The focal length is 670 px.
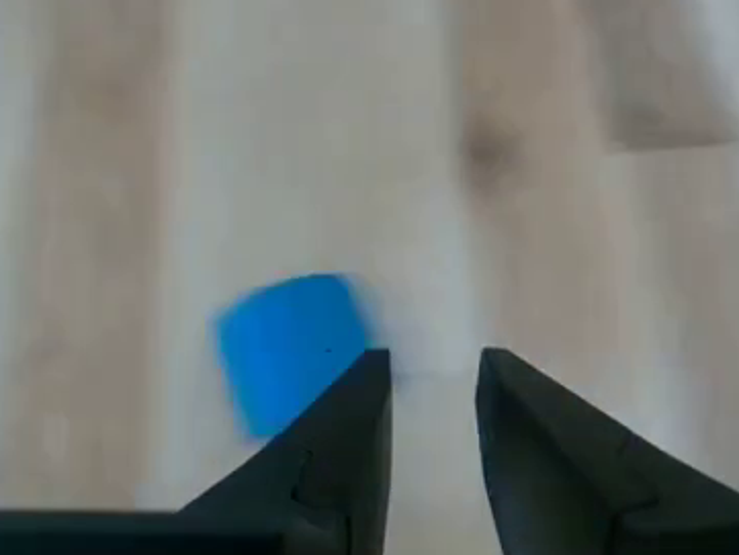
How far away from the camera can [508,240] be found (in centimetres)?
16.9

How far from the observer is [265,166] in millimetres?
182

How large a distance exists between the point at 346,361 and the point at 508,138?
7.4cm

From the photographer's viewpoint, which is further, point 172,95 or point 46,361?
point 172,95

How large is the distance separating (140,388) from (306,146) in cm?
7.6

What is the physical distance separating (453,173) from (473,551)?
0.09m

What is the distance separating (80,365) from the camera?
169 millimetres

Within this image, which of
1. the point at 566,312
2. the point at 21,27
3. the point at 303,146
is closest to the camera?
the point at 566,312

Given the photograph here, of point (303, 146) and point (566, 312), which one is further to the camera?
point (303, 146)

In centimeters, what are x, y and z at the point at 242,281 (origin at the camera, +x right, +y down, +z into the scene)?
(-3.2, 0.1, 17.2)

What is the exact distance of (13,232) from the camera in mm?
183

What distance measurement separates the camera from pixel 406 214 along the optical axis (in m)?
0.17

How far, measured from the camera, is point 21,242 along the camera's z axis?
0.18 m

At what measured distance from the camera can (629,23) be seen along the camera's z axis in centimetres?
18.7

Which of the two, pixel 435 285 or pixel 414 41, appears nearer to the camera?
pixel 435 285

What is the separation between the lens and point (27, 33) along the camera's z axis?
0.673 ft

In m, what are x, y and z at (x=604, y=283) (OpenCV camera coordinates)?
(0.058, 0.001, 0.164)

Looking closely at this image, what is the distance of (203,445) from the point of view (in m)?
0.16

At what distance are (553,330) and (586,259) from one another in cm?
2.0

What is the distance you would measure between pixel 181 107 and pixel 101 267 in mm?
51

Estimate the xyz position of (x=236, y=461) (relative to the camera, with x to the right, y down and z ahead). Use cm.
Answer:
(-3.1, 4.3, 15.8)

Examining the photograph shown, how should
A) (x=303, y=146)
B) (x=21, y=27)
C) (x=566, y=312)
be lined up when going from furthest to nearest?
1. (x=21, y=27)
2. (x=303, y=146)
3. (x=566, y=312)

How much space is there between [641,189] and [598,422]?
11.0cm
